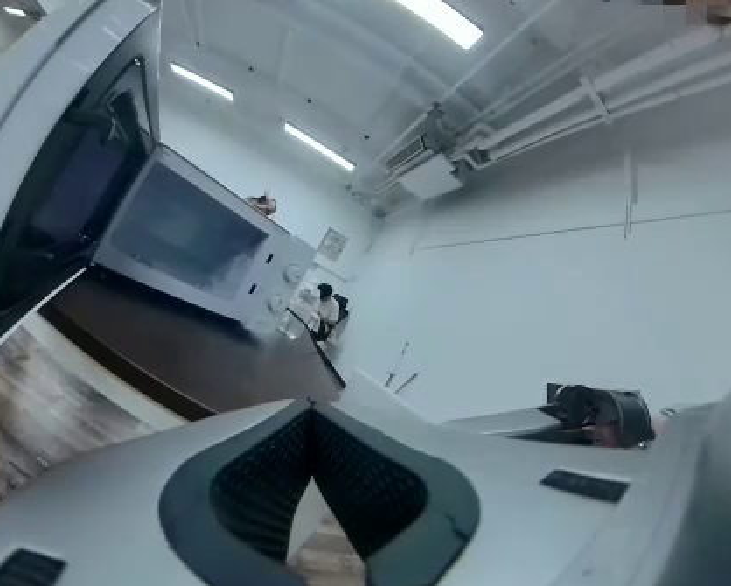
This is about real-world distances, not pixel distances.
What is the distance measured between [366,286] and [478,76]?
3.290 m

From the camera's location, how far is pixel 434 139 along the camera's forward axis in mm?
2728

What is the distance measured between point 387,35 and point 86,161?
304.9cm

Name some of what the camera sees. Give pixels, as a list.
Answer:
- door (39, 196)

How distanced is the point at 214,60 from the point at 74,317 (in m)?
4.776

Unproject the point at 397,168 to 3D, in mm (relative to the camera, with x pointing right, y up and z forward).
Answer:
(462, 1613, 3265)

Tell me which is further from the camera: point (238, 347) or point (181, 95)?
point (181, 95)

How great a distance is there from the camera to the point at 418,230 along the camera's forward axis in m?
3.805

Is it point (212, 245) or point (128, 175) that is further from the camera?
point (212, 245)

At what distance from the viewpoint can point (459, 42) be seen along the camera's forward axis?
1.343 m

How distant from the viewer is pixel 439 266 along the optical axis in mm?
3003

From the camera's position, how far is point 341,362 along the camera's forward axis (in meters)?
3.836

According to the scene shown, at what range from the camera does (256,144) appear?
13.135 ft

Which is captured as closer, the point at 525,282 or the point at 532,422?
the point at 532,422

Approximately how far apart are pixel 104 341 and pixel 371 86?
11.516ft

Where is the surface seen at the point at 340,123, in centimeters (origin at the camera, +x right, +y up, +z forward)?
(-30.6, 251.1, 344.5)

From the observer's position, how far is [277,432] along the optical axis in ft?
0.266

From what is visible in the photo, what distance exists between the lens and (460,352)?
2.208 meters
